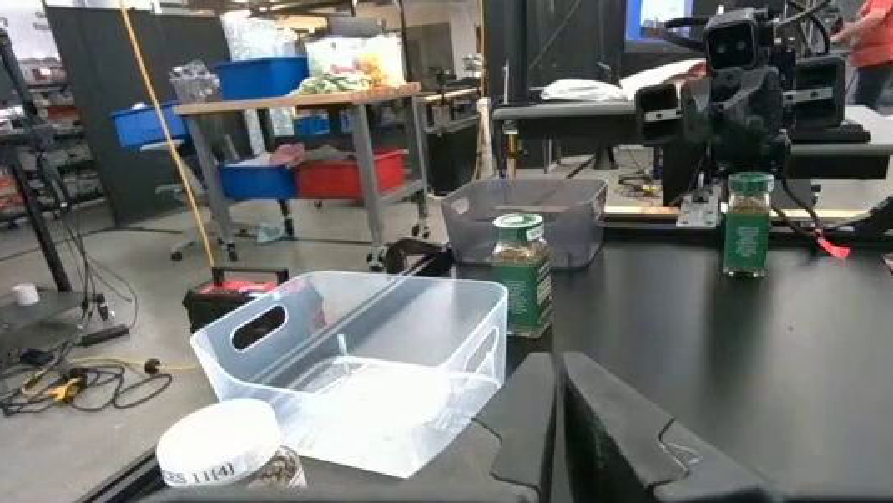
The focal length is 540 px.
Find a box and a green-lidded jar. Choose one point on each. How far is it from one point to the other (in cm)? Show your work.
Box: at (361, 366), depth ≈ 47.3 cm
Green-lidded jar: at (519, 271), depth ≈ 47.8 cm
Gap in the image plane ≈ 16.2 cm
Depth gap = 47.8 − 47.3 = 0.5 cm
Total distance = √(gap in the image plane² + depth gap²) = √(16.2² + 0.5²) = 16.2 cm
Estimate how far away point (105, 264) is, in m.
3.812
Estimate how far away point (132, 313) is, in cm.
296.2
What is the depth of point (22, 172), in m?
2.655
